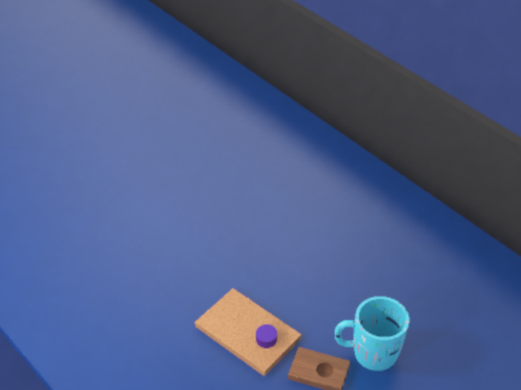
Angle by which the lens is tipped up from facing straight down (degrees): 46
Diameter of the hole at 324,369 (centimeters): 2.7
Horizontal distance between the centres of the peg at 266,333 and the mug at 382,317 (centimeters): 17.2
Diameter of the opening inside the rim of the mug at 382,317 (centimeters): 7.0
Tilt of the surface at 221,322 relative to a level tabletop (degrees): 0
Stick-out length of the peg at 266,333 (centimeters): 1.7
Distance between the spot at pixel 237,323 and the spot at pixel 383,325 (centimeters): 23.1
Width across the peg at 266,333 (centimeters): 3.4
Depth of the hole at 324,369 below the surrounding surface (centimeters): 1.2
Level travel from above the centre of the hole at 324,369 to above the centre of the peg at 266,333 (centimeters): 10.5
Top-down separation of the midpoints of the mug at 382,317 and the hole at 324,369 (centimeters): 9.2
